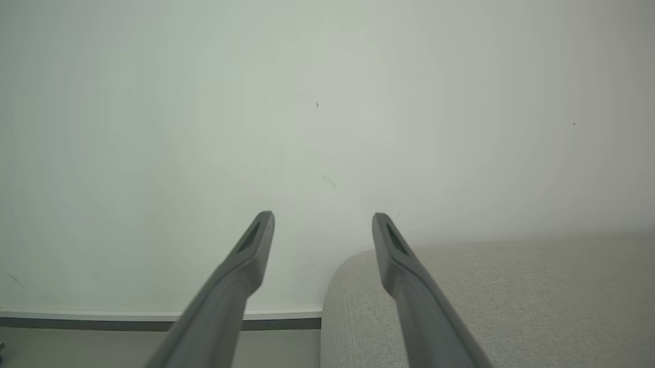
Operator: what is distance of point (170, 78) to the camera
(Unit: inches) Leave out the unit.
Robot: 18.9
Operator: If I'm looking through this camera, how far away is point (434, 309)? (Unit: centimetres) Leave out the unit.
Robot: 6.3
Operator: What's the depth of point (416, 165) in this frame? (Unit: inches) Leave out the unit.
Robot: 21.3
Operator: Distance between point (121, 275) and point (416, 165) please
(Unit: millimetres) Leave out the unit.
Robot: 797
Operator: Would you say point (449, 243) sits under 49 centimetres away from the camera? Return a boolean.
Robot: false
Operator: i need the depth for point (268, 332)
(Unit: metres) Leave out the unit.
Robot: 0.699
